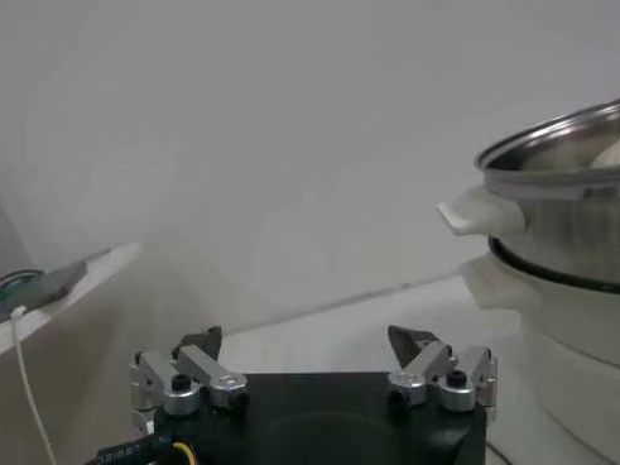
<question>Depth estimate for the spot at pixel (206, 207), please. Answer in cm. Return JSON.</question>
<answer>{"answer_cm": 67.8}</answer>
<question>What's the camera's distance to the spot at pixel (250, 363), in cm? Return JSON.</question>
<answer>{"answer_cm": 59.7}</answer>
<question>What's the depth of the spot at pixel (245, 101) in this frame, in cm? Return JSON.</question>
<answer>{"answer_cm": 63.1}</answer>
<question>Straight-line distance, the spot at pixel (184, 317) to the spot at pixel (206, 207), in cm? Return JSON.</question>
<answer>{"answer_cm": 20.9}</answer>
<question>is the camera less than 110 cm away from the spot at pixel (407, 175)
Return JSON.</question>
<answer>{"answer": true}</answer>
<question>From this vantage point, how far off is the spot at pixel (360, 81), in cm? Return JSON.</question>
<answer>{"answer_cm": 61.3}</answer>
